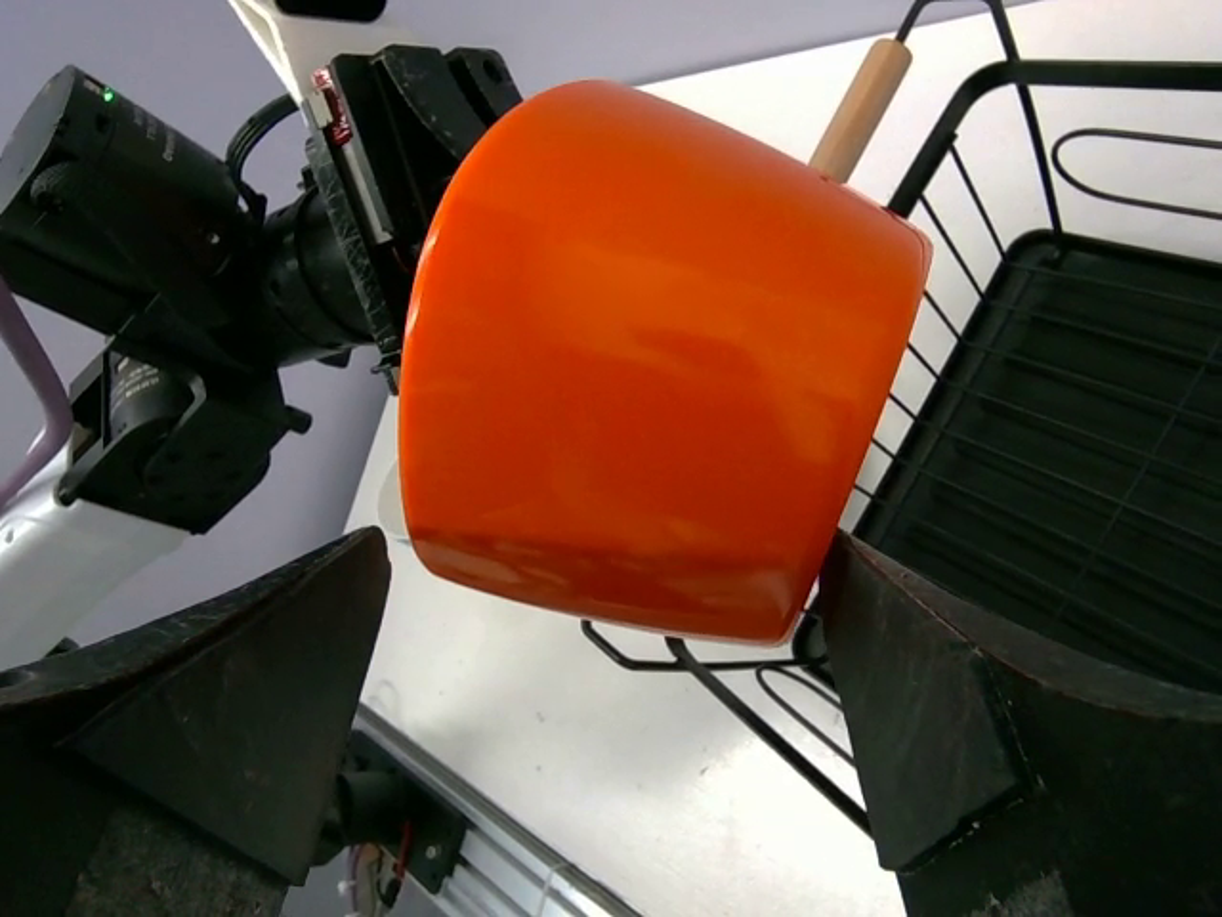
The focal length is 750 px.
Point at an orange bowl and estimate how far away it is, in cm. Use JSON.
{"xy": [659, 319], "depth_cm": 11.9}
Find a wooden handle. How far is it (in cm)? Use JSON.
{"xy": [854, 123], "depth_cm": 31.3}
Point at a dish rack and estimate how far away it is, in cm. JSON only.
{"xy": [1041, 476], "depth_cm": 41.5}
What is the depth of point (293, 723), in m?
0.108
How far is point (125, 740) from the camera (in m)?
0.072
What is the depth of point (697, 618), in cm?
14.1
